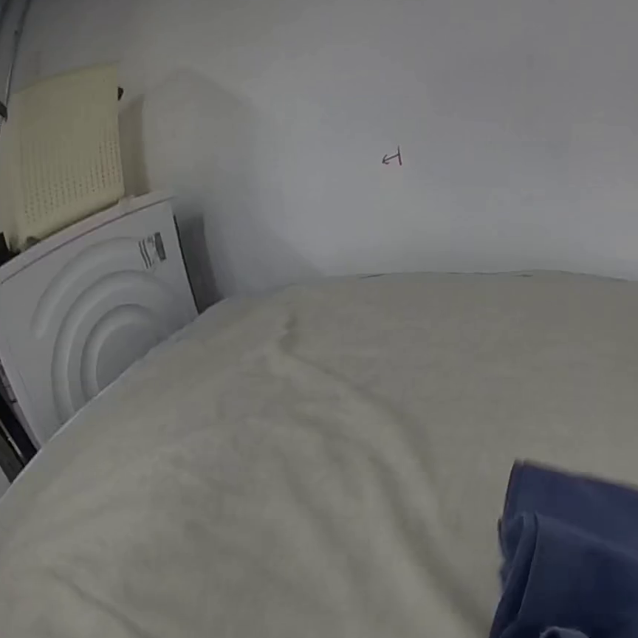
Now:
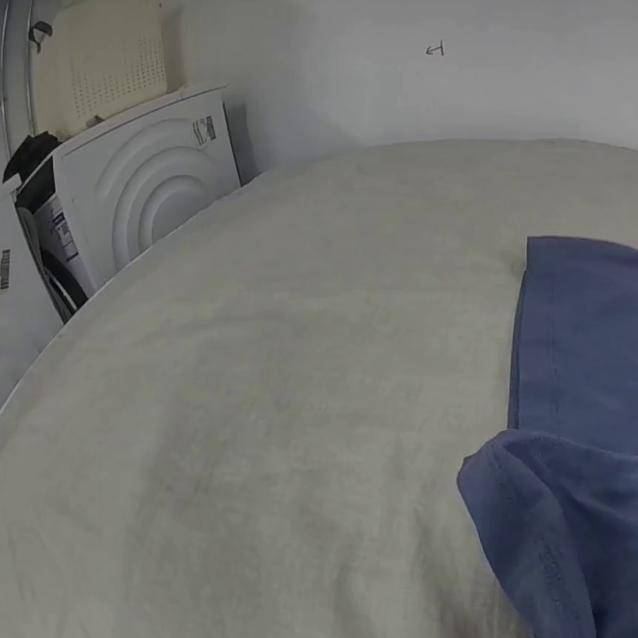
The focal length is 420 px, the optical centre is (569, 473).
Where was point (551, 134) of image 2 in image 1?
[528, 260]
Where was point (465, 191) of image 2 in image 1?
[384, 413]
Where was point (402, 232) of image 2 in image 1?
[280, 528]
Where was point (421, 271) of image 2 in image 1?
out of view
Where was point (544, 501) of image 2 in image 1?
moved
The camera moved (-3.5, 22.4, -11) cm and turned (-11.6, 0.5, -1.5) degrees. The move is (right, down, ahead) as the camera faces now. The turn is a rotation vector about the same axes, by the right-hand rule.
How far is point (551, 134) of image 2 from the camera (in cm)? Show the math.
Match in image 1: (528, 260)
Lens distortion: too large to triangulate
Depth ≈ 79.7 cm
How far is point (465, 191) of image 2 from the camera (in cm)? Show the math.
Match in image 1: (384, 413)
Lens distortion: too large to triangulate
Depth ≈ 43.8 cm
